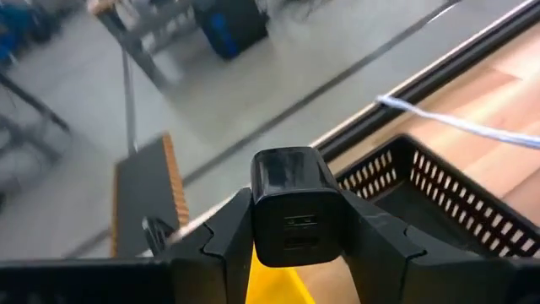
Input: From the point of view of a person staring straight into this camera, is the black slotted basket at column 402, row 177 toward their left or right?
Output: Left
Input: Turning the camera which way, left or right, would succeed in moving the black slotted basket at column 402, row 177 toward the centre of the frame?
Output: Right
